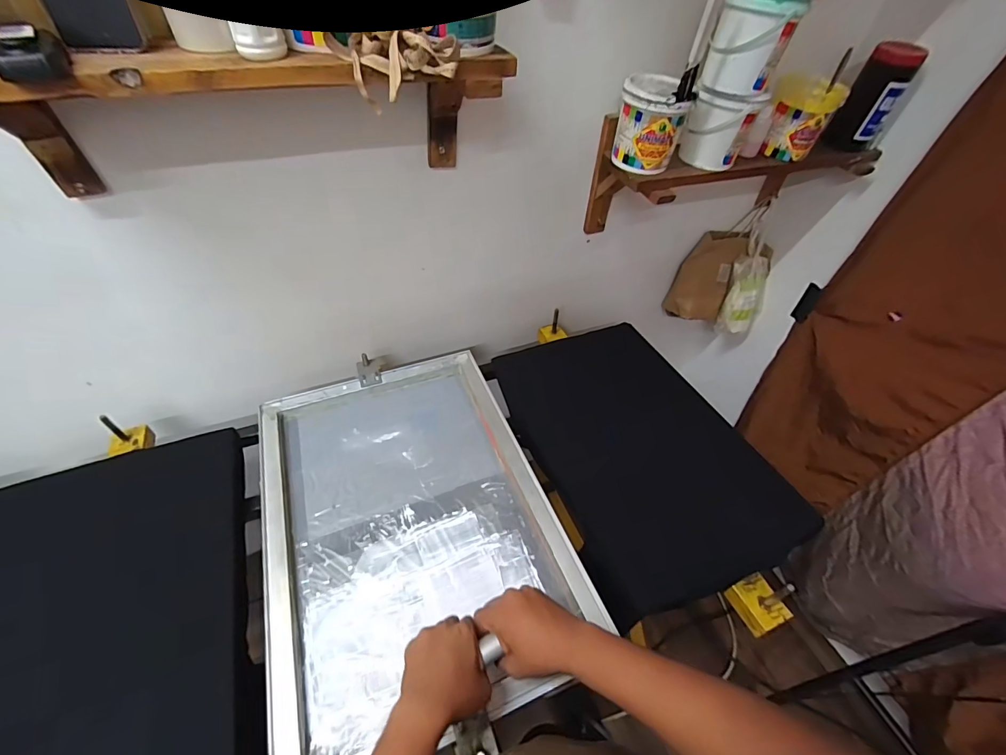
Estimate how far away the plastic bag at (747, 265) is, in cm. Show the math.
Opposite edges: (772, 199), (733, 334)
True size ~ 41.2 cm
Apparent size = sqrt((772 - 733)**2 + (334 - 199)**2) = 141 px
Focal length ~ 420 px
Distance = focal length * true size / apparent size = 420 * 41.2 / 141 = 122.7 cm
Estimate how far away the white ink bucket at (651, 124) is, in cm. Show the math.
Opposite edges: (661, 74), (644, 175)
True size ~ 18.3 cm
Apparent size = sqrt((661 - 644)**2 + (175 - 74)**2) = 102 px
Distance = focal length * true size / apparent size = 420 * 18.3 / 102 = 75.4 cm
